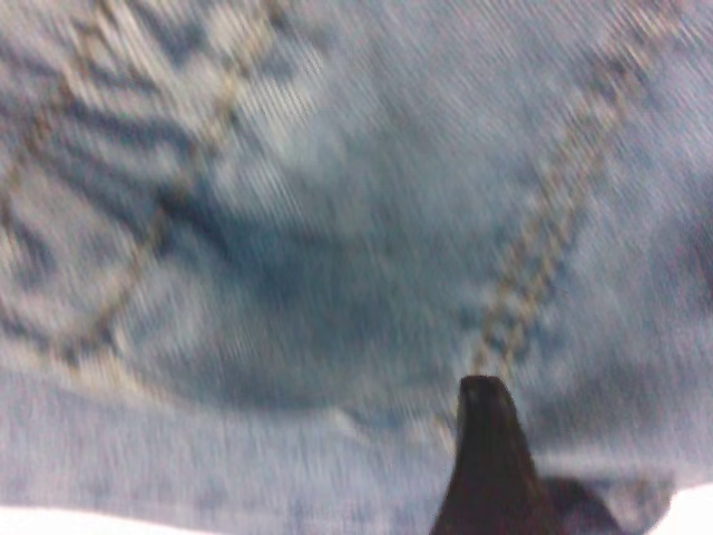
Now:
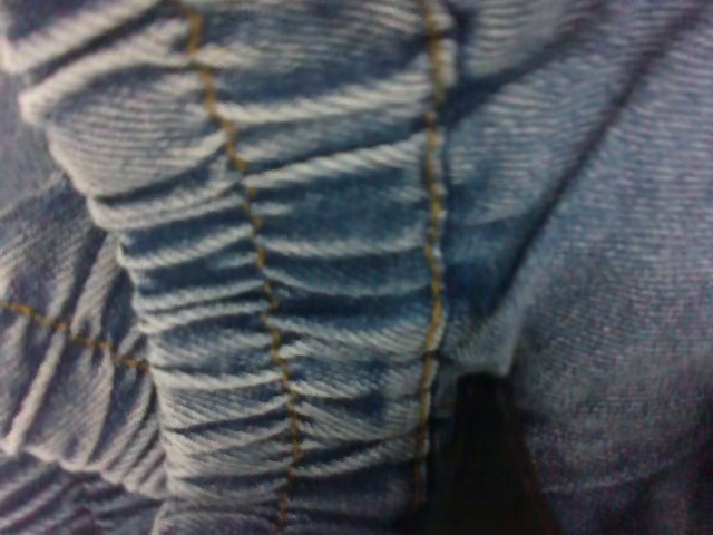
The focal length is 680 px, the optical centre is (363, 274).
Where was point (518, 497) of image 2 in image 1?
on the gripper
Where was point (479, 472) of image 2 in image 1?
on the gripper
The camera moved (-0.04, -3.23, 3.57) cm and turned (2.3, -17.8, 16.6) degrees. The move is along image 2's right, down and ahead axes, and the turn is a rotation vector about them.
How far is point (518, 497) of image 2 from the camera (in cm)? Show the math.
Same point in image 1: it moves with the camera, so can't triangulate
Estimated depth ≈ 8.6 cm
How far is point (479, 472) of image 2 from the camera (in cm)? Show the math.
Same point in image 1: it moves with the camera, so can't triangulate
Estimated depth ≈ 9.2 cm
